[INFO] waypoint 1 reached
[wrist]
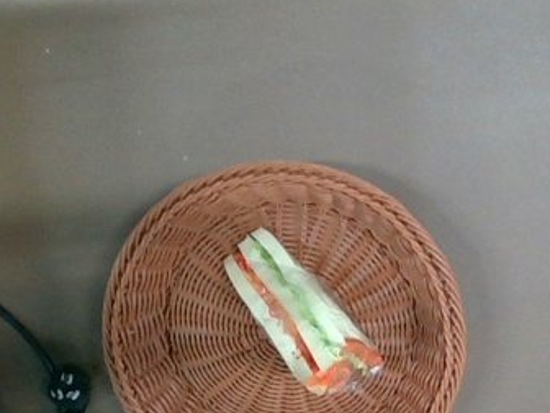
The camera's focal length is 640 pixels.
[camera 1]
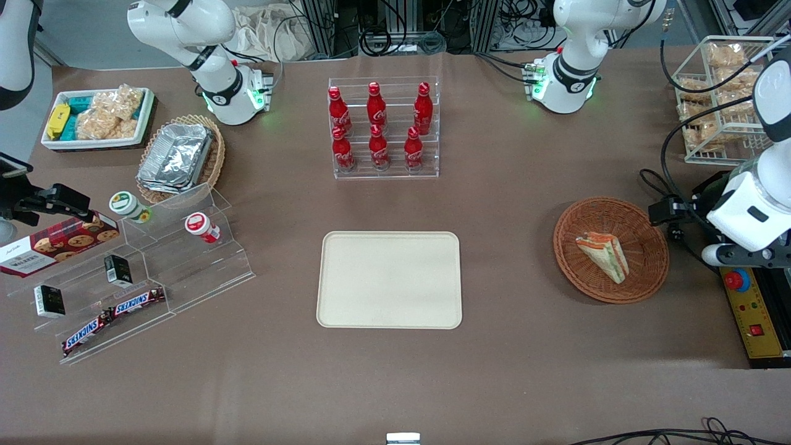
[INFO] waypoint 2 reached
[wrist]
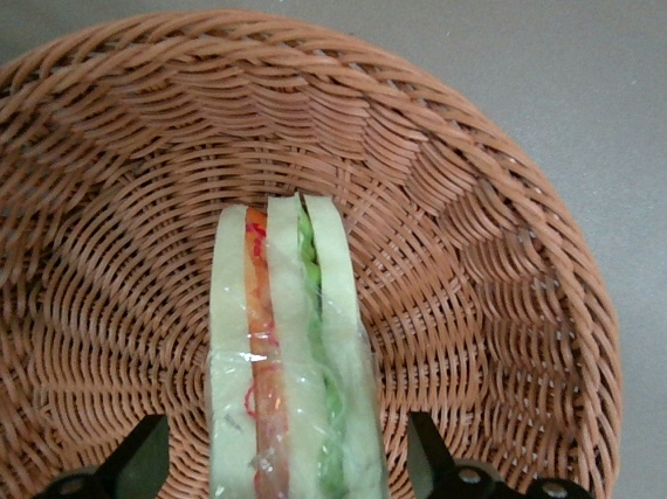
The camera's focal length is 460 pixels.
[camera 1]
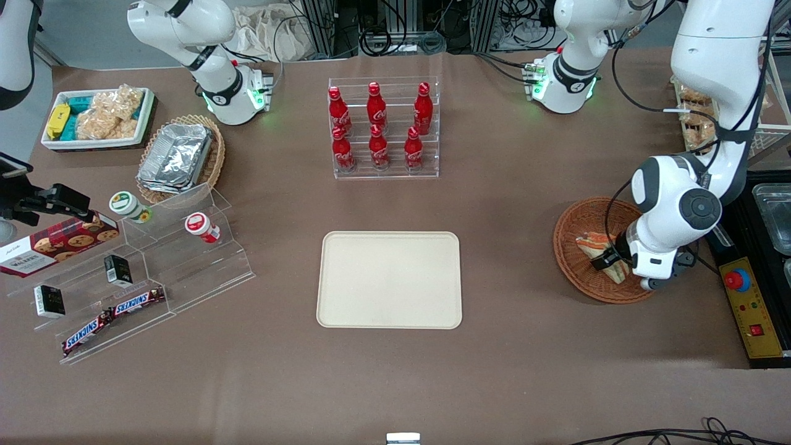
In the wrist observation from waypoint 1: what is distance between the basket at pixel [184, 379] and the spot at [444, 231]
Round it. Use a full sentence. Going straight from the basket at pixel [184, 379] to the spot at [444, 231] covers 10 inches.
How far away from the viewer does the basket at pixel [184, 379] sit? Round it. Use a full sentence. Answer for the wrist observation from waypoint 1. Relative to the camera, the basket at pixel [184, 379] sits at a depth of 22 inches.
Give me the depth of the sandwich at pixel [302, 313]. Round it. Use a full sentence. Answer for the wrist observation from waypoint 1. The estimated depth of the sandwich at pixel [302, 313] from the camera is 19 inches.
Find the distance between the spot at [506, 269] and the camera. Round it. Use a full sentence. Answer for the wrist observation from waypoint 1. The distance between the lens and the spot at [506, 269] is 21 inches.
